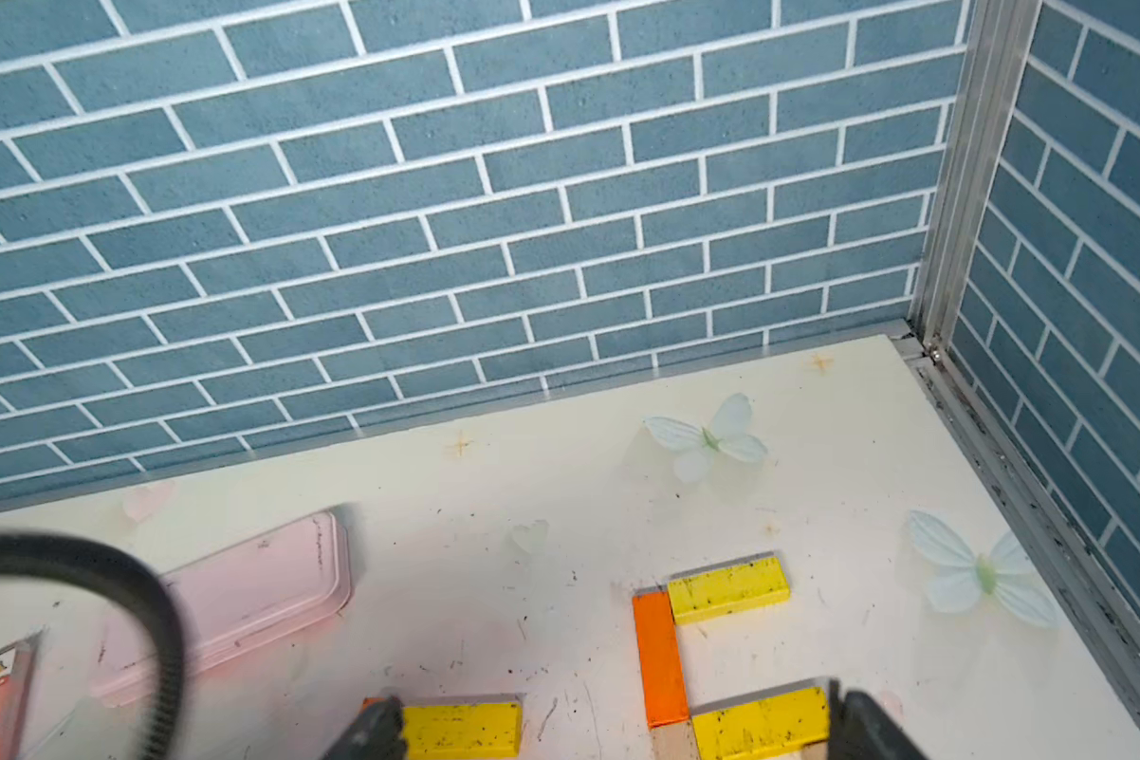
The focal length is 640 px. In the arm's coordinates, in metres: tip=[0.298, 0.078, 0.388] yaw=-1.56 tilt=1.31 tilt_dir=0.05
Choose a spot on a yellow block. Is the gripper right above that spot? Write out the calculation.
Yellow block: at (739, 586)
Spot straight below the gripper: below the picture
Offset right in the picture ≈ 0.049 m
Offset up in the picture ≈ 0.226 m
Picture right, in the arm's axes = (cos(yaw), sin(yaw)) = (cos(-1.56), sin(-1.56)) = (0.011, -1.000)
Picture up, in the arm's axes = (-sin(yaw), cos(yaw)) = (1.000, 0.011)
Move = offset right × picture right + offset up × picture up = 0.049 × (0.011, -1.000) + 0.226 × (1.000, 0.011) = (0.227, -0.047) m
Target = tip + move = (0.298, 0.078) + (0.227, -0.047) = (0.525, 0.031) m
Length of the move = √(0.227² + (-0.047)²) = 0.232 m
Lined up (within 0.02 m)? 0.232 ≥ 0.02, so no
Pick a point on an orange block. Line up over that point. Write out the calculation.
Orange block: at (657, 641)
Spot straight below the gripper: below the picture
Offset right in the picture ≈ -0.016 m
Offset up in the picture ≈ 0.189 m
Picture right, in the arm's axes = (cos(yaw), sin(yaw)) = (cos(-1.56), sin(-1.56)) = (0.011, -1.000)
Picture up, in the arm's axes = (-sin(yaw), cos(yaw)) = (1.000, 0.011)
Move = offset right × picture right + offset up × picture up = -0.016 × (0.011, -1.000) + 0.189 × (1.000, 0.011) = (0.189, 0.018) m
Target = tip + move = (0.298, 0.078) + (0.189, 0.018) = (0.487, 0.096) m
Length of the move = √(0.189² + 0.018²) = 0.190 m
Already lined up (within 0.02 m)? 0.190 ≥ 0.02, so no
